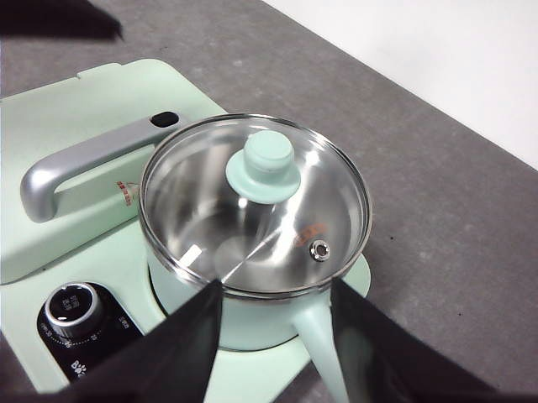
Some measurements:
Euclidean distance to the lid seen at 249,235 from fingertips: 194 millimetres
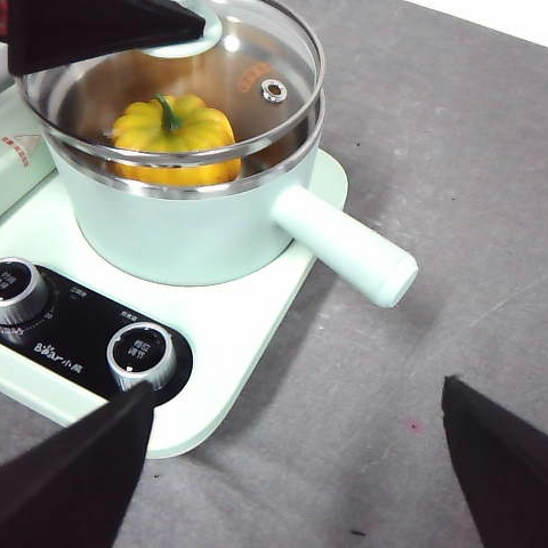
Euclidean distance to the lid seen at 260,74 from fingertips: 254 millimetres
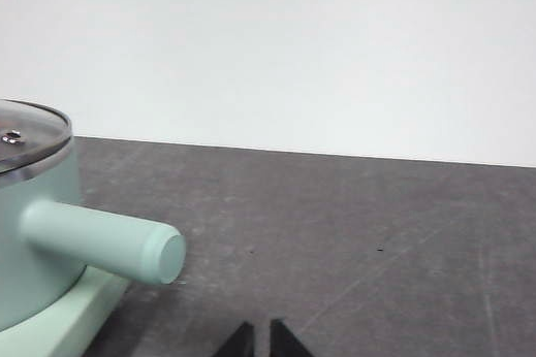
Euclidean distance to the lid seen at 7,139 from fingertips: 195 millimetres
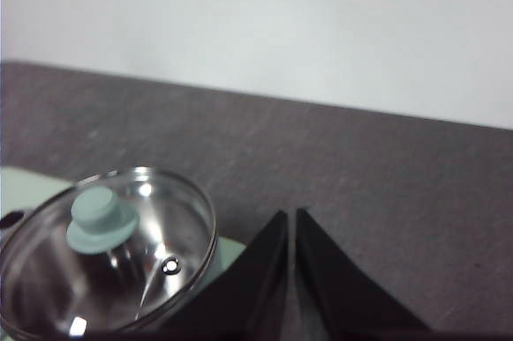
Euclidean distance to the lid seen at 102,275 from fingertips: 291 millimetres
